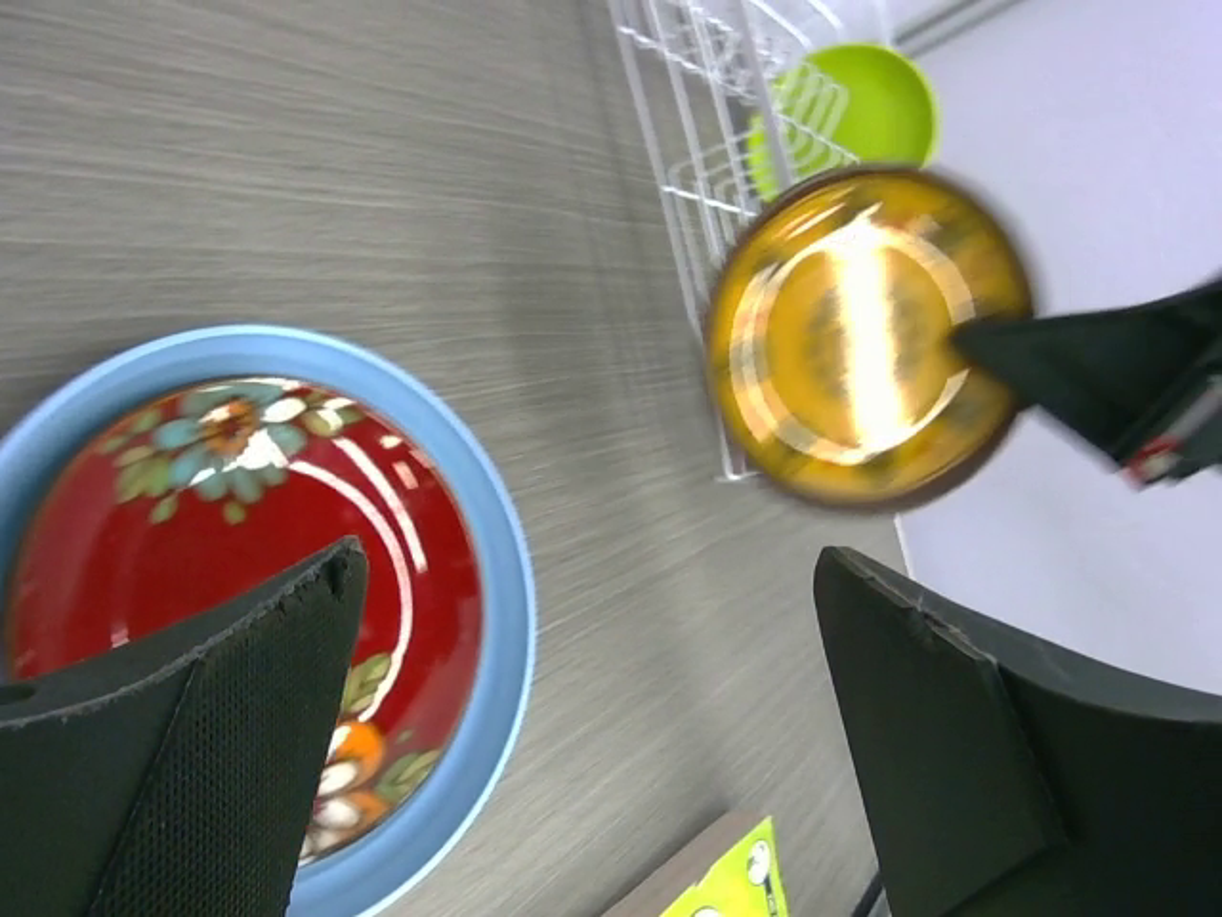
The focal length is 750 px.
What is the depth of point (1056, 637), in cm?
76.1
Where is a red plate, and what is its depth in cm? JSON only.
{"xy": [231, 478], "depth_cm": 24.9}
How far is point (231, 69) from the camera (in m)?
0.29
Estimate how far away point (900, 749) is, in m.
0.11
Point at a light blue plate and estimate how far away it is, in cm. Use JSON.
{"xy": [363, 877], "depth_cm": 24.5}
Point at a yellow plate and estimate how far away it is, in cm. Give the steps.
Location: (846, 392)
Opposite edges: (838, 505), (894, 169)
Apparent size = √((894 - 838)² + (505 - 169)²) = 341 px
Real size ≈ 14.2 cm
Depth = focal length × real size / apparent size = 750 × 14.2 / 341 = 31.2 cm
